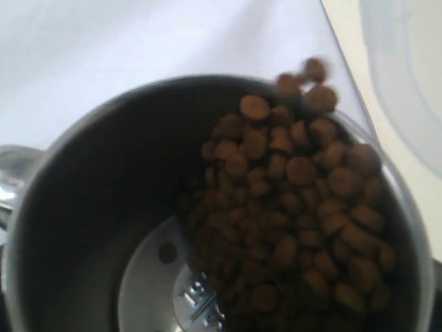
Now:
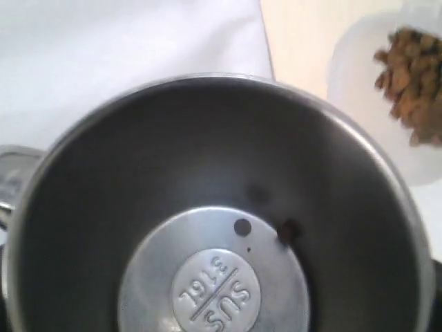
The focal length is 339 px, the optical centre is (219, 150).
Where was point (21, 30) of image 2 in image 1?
[37, 61]
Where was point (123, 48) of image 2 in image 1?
[144, 53]
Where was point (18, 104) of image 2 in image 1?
[48, 140]
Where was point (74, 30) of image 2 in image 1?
[90, 46]
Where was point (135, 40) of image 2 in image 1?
[156, 40]
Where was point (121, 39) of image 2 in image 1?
[141, 43]
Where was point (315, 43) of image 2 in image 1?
out of view
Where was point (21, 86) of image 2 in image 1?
[47, 120]
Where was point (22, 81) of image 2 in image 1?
[47, 115]
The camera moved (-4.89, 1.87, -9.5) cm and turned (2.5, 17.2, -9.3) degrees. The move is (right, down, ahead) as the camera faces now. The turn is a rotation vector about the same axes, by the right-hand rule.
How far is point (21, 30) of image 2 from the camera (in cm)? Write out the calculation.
Same point in image 1: (37, 61)
Lens distortion: small
With the camera's turn undone = (37, 61) rotated by (-2.5, -17.2, 9.3) degrees = (-98, 13)
Parallax in x = -98 − 21 = -119 px
Pixels from centre = -98 − 219 = -317 px
Depth = (focal length × move right − pixels from centre × move ahead) ÷ parallax = (339 × (-4.89) − (-317) × (-9.5)) ÷ (-119) = (-1657.71 − 3011.5) ÷ (-119) = -4669.21 ÷ (-119) = 39.2 cm
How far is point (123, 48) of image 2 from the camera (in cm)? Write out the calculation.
Same point in image 1: (144, 53)
Lens distortion: small
With the camera's turn undone = (144, 53) rotated by (-2.5, -17.2, 9.3) degrees = (47, 38)
Parallax in x = 47 − 123 = -76 px
Pixels from centre = 47 − 219 = -172 px
Depth = (focal length × move right − pixels from centre × move ahead) ÷ parallax = (339 × (-4.89) − (-172) × (-9.5)) ÷ (-76) = (-1657.71 − 1634) ÷ (-76) = -3291.71 ÷ (-76) = 43.3 cm
